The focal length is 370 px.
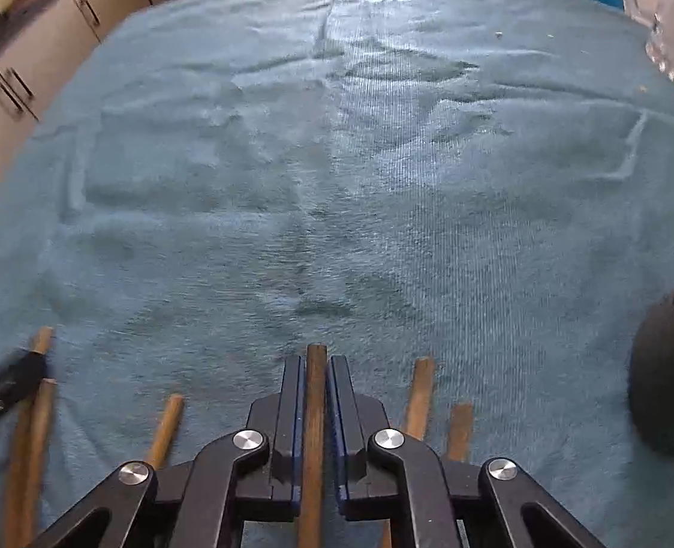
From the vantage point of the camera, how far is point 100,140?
214 mm

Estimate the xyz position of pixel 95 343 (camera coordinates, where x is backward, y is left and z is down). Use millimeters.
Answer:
(-147, 115, 34)

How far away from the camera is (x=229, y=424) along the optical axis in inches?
4.99

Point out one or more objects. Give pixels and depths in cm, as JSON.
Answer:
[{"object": "blue towel", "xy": [316, 156], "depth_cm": 17.6}, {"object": "darker chopstick", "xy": [313, 457], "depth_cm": 11.6}]

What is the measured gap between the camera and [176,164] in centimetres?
18.8

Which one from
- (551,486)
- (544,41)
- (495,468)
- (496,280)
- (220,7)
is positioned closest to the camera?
(495,468)

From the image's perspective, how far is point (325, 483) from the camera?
11.5 centimetres

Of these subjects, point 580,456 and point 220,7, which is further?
point 220,7

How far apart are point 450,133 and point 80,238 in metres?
0.21

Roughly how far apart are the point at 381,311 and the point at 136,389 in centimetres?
10.8

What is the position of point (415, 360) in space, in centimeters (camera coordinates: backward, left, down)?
(-13.0, -2.9, 3.1)

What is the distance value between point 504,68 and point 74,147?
0.32 metres

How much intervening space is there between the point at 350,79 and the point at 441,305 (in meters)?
0.15

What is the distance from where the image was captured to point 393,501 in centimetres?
6.5

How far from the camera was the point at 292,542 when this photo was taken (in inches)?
4.16

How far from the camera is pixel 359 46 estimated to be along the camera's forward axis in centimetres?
21.7

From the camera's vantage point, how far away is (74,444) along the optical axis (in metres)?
0.12

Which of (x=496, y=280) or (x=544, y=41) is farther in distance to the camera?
(x=544, y=41)
